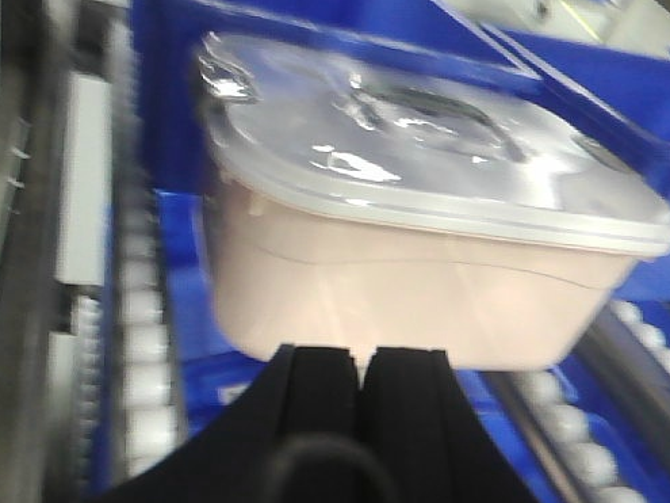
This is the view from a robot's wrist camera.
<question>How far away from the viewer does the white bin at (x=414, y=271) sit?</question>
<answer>38.4 cm</answer>
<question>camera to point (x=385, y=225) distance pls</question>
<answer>35.1 cm</answer>
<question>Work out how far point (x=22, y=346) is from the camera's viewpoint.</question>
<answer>39.4 cm</answer>
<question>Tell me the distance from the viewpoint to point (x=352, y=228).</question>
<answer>34.8 cm</answer>
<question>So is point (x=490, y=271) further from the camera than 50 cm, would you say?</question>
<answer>no</answer>
